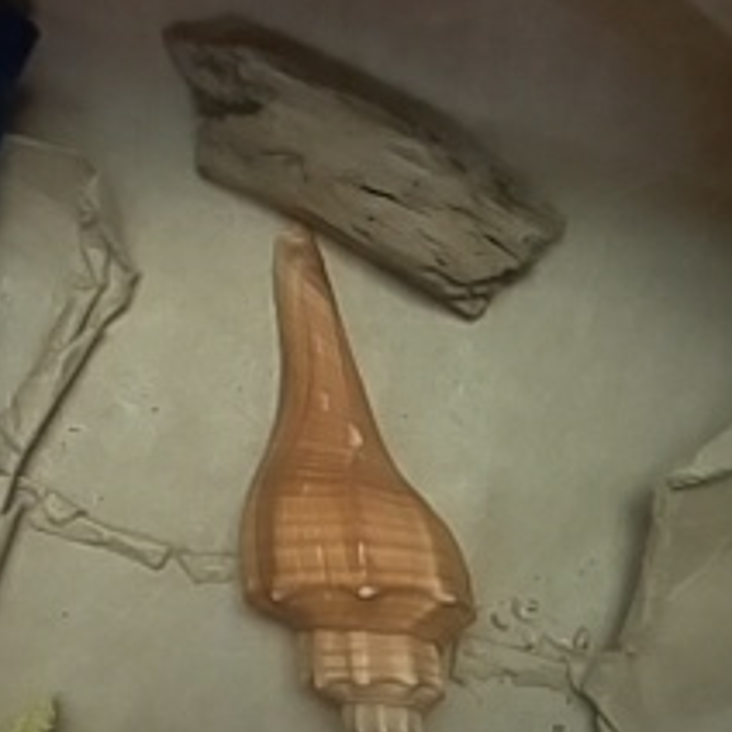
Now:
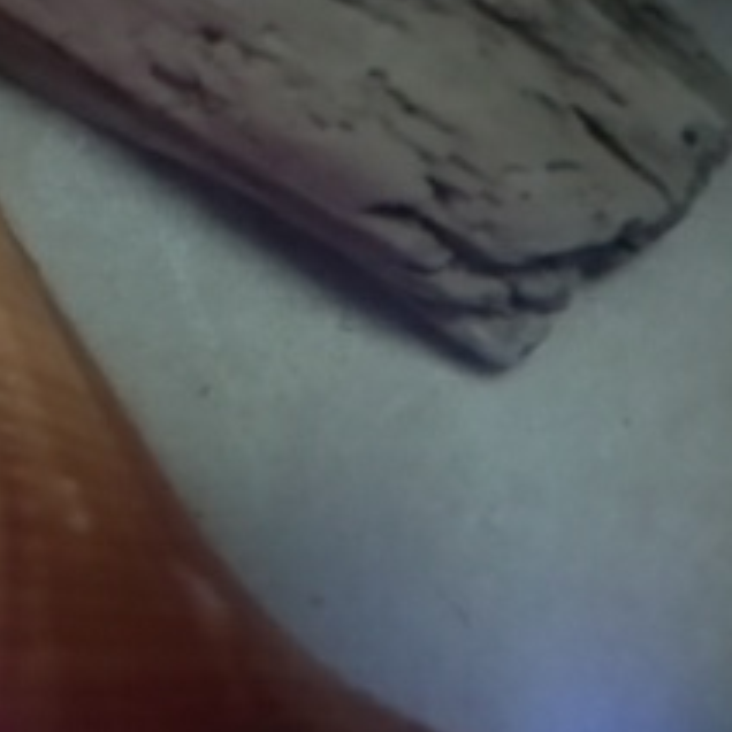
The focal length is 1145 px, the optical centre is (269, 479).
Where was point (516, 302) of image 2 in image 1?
[473, 295]
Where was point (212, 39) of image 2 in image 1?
[371, 220]
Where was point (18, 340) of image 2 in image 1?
[299, 320]
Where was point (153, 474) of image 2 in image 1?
[344, 367]
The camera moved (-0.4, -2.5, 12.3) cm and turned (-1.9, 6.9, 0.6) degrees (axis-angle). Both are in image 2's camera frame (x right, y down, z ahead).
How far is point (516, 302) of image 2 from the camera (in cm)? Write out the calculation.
Match in image 1: (473, 295)
Lens distortion: small
With the camera's turn undone = (473, 295) rotated by (1.9, -6.9, -0.6) degrees = (332, 257)
Shift in x = 332 - 516 = -184 px
Pixels from centre = 332 - 269 = 63 px
Depth = (focal length · move right - pixels from centre · move ahead) / shift = (1145 · (-0.4) - 63 · 12.3) / (-184) = (-458 - 774.9) / (-184) = -1232.9 / (-184) = 6.7 cm
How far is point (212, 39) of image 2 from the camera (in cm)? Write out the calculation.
Match in image 1: (371, 220)
Lens distortion: small
With the camera's turn undone = (371, 220) rotated by (1.9, -6.9, -0.6) degrees = (230, 180)
Shift in y = 180 - 39 = 141 px
Pixels from centre = 180 - 479 = -299 px
Depth = (focal length · move down - pixels from centre · move ahead) / shift = (1145 · (-2.5) - (-299) · 12.3) / 141 = (-2862.5 - (-3677.7)) / 141 = 815.2 / 141 = 5.8 cm
